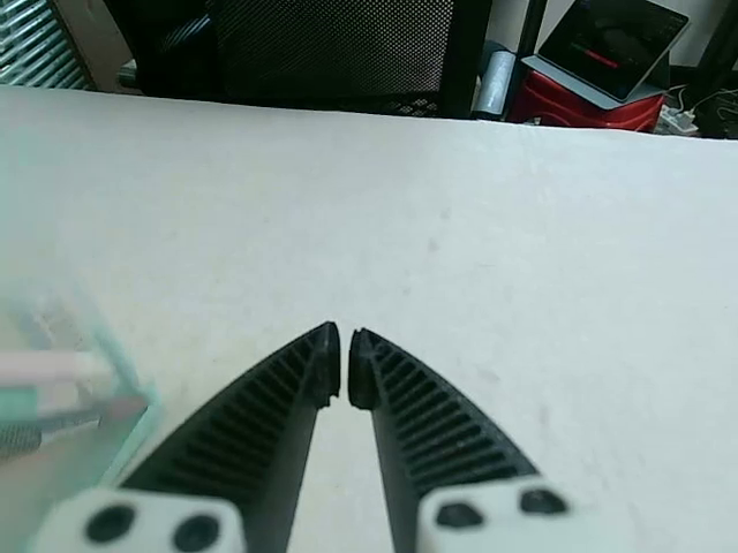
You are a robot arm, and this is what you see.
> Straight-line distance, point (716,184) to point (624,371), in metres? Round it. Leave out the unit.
0.20
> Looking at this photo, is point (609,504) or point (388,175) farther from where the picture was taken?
point (388,175)
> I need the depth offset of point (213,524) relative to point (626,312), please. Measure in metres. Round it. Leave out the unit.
-0.22
